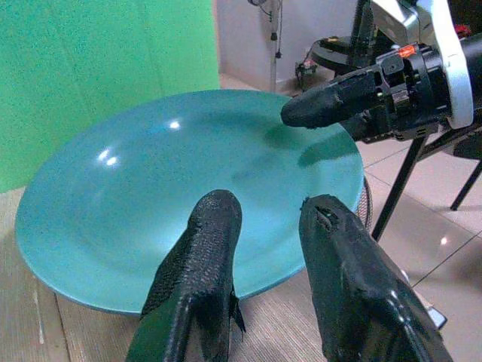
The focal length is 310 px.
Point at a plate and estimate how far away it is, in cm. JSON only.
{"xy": [104, 209], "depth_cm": 22.6}
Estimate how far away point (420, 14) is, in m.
0.195
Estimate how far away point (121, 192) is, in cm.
24.0
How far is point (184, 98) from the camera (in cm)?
30.1
